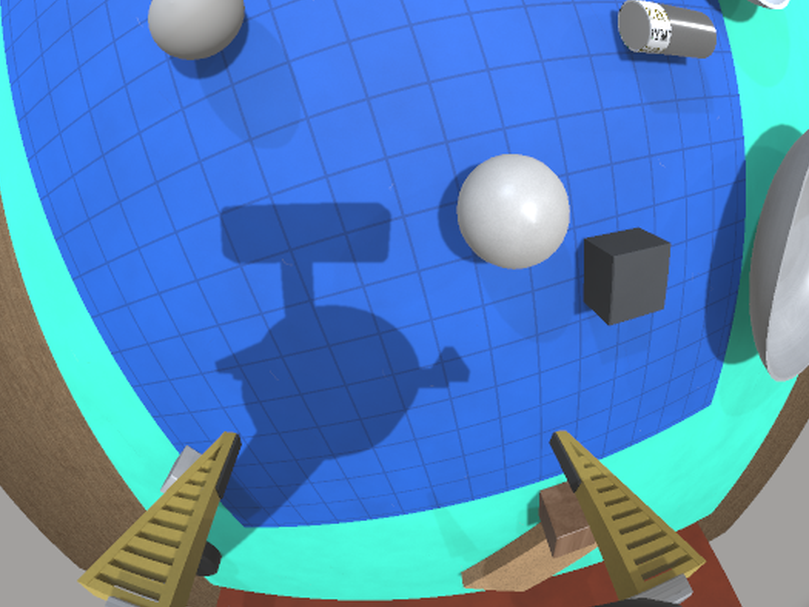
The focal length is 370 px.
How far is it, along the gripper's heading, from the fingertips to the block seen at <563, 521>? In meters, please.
0.060 meters
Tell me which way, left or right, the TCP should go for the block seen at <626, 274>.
right
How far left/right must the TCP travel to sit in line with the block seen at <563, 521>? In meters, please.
0.135 meters right
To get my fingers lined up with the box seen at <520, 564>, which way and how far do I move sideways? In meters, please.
0.137 meters right
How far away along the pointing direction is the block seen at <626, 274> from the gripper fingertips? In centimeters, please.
6.3 centimeters
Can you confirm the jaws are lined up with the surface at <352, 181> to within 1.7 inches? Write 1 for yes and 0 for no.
0
